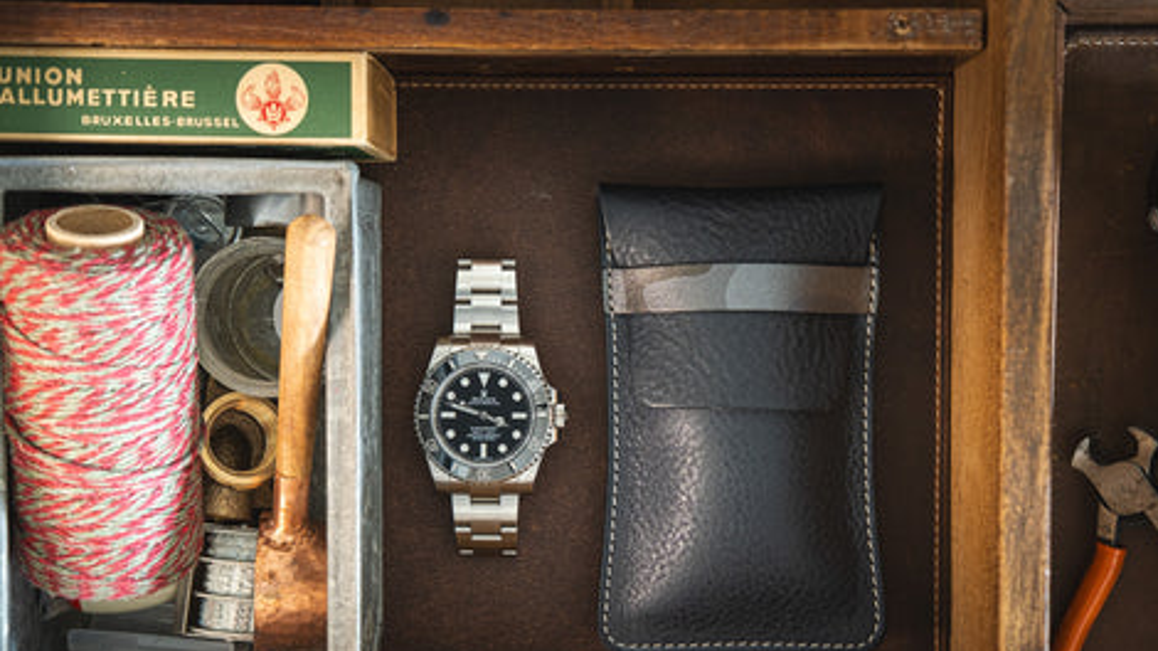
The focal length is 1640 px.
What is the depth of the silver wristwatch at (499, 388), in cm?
48.8
